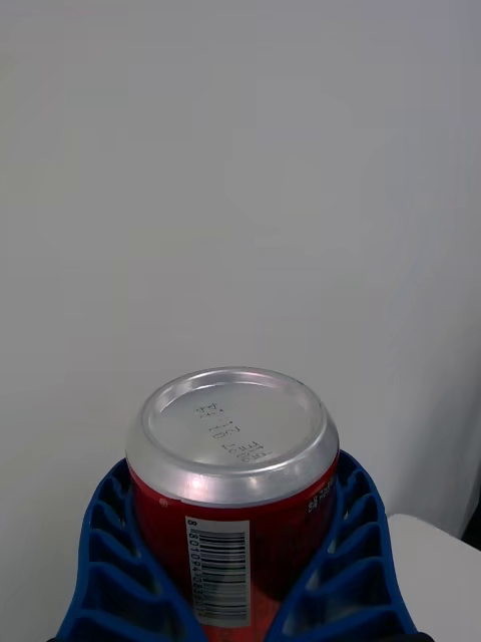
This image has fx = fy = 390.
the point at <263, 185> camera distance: 24.2 centimetres
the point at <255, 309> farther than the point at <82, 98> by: 10.7 centimetres
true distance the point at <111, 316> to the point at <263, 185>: 12.3 centimetres
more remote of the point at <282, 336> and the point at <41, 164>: the point at <282, 336>
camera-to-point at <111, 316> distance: 19.1 centimetres
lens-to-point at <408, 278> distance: 43.1 centimetres
